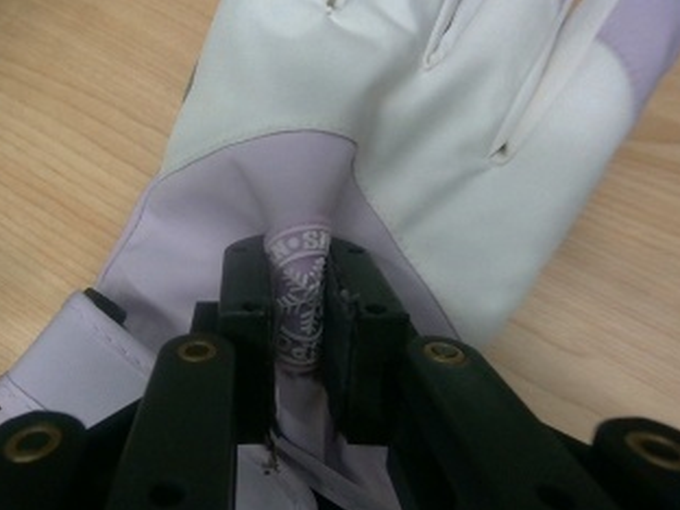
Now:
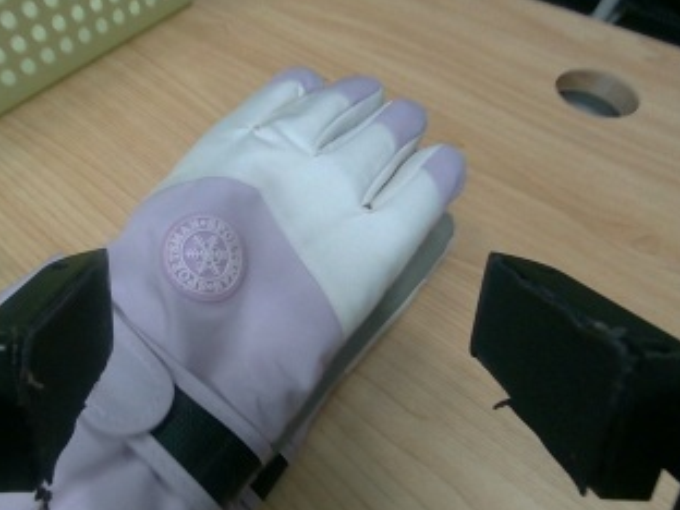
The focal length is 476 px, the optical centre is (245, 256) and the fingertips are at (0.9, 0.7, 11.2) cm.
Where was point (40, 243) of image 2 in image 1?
[52, 212]
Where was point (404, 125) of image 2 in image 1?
out of view
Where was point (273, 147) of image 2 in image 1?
[367, 44]
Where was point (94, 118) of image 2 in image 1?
[67, 22]
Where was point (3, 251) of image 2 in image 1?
[12, 233]
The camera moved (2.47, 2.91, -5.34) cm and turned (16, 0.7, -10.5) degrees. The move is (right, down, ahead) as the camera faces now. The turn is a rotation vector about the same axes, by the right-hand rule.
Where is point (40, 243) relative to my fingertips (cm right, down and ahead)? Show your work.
In image 1: (52, 212)
Lens distortion: small
Corrected for the turn = (52, 212) rotated by (-16, -0.7, 10.5) degrees = (44, 310)
Disparity in y = 310 − 243 = 67 px
Pixels from centre = 310 − 256 = 54 px
Depth = (focal length × move down − pixels from centre × move ahead) ÷ disparity = (476 × 2.91 − 54 × (-5.34)) ÷ 67 = (1385.16 − (-288.36)) ÷ 67 = 1673.52 ÷ 67 = 25.0 cm
Right of the camera = (x − centre x) × depth ÷ focal length = (40 − 245) × 25.0 ÷ 476 = -10.8 cm
Down from the camera = (y − centre y) × depth ÷ focal length = (243 − 256) × 25.0 ÷ 476 = -0.7 cm
From the fingertips = (right, down, depth) − fingertips = (-10.8, -0.7, 25.0) − (0.9, 0.7, 11.2) = (-11.7, -1.4, 13.8) cm
Between the fingers? no
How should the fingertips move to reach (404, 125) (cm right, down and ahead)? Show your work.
In image 1: out of view, so can't triangulate
Depth ≈ 20.4 cm
Right of the camera = (x − centre x) × depth ÷ focal length = (404 − 245) × 20.4 ÷ 476 = 6.8 cm
Down from the camera = (y − centre y) × depth ÷ focal length = (125 − 256) × 20.4 ÷ 476 = -5.6 cm
From the fingertips = (right, down, depth) − fingertips = (6.8, -5.6, 20.4) − (0.9, 0.7, 11.2) = (5.9, -6.3, 9.2) cm
Between the fingers? no
